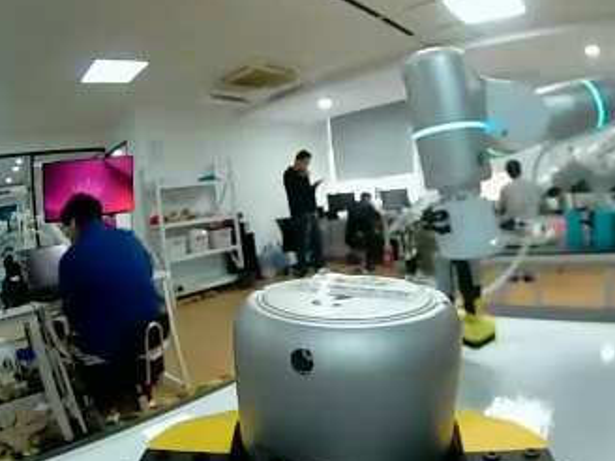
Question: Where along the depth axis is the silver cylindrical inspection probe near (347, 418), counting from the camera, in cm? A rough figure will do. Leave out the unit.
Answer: 7

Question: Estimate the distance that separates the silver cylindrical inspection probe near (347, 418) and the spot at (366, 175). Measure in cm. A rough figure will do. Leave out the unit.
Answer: 586

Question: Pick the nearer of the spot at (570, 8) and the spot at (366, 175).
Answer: spot at (570, 8)

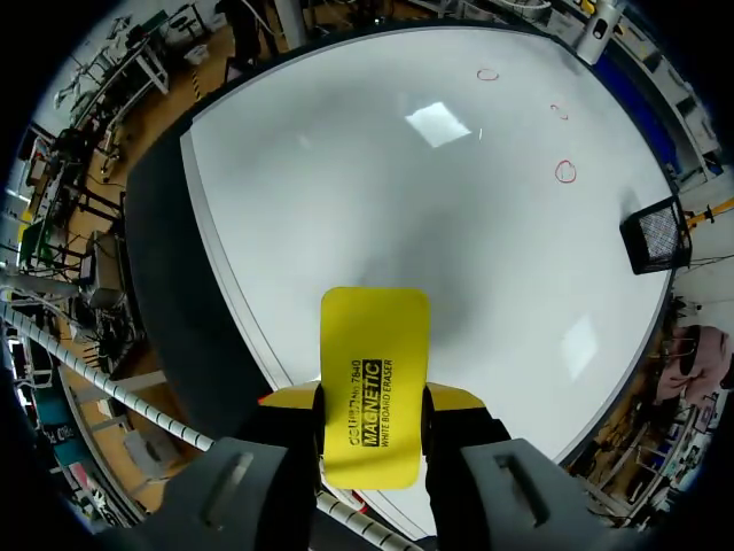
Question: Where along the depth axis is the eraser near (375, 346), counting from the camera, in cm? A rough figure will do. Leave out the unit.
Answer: 9

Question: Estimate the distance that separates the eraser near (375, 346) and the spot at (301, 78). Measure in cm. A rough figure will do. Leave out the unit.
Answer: 30

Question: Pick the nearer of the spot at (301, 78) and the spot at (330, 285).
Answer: spot at (330, 285)

